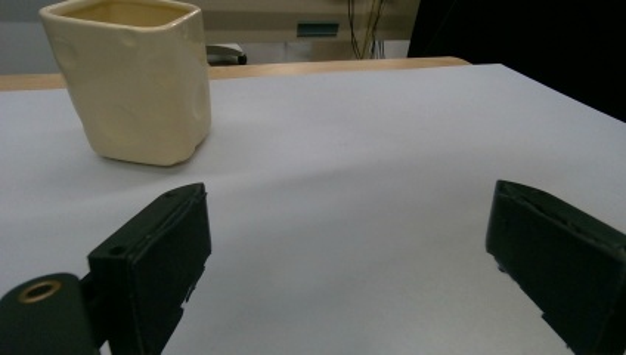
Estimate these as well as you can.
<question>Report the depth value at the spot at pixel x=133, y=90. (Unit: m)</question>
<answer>about 0.218m</answer>
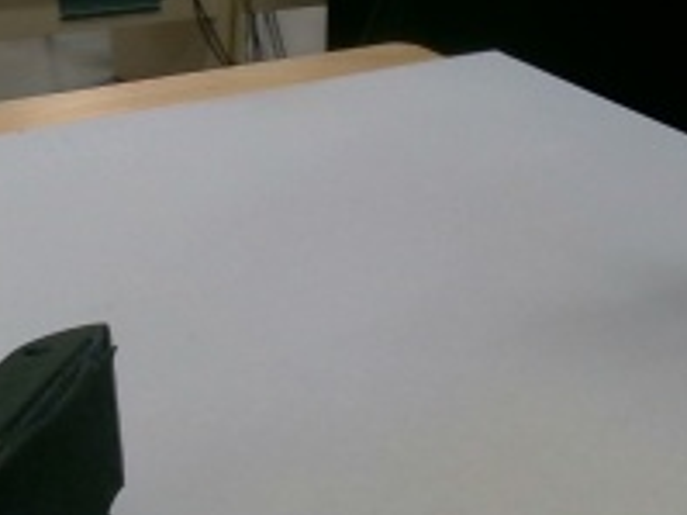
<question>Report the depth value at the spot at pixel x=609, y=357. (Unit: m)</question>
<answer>about 0.309m</answer>
